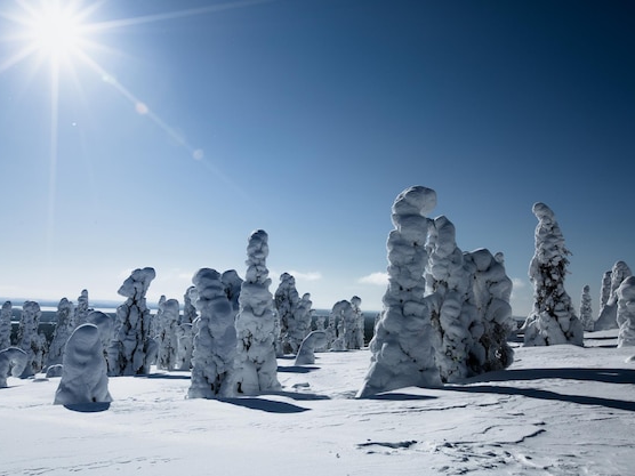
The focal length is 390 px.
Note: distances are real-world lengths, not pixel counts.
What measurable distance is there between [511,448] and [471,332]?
1019cm

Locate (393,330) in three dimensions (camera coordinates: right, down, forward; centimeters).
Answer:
(239, 294, 1232)

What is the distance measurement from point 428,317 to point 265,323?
773 cm

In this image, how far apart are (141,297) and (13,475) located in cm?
2497

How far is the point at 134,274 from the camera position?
27313 mm

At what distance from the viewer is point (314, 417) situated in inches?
298

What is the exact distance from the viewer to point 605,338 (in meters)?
27.3

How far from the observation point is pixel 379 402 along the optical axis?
8839 millimetres

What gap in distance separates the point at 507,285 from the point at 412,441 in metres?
11.8

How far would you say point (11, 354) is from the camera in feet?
79.5

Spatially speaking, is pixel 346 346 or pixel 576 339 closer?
pixel 576 339

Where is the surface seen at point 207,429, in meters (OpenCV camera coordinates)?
(-1.88, 3.27, 6.54)

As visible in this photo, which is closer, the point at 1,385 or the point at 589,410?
the point at 589,410

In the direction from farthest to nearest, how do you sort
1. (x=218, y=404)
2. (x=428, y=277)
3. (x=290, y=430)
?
(x=428, y=277) → (x=218, y=404) → (x=290, y=430)

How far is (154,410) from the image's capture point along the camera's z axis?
8985 mm

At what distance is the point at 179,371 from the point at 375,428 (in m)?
27.0

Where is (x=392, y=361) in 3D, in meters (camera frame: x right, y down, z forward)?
(2.29, 3.81, 11.98)

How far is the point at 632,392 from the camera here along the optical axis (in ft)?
26.3

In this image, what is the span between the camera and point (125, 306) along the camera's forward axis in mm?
26308

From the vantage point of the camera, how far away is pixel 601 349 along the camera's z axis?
16.3 meters

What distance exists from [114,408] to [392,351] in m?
7.84

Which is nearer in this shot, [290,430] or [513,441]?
[513,441]

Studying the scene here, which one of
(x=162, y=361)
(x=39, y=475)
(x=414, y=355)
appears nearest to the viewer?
(x=39, y=475)
